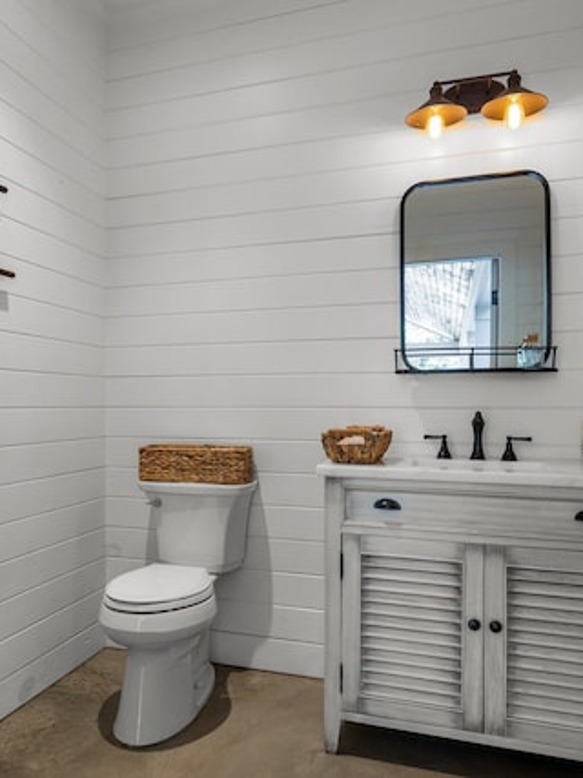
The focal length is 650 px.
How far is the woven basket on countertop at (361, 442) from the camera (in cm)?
217.4
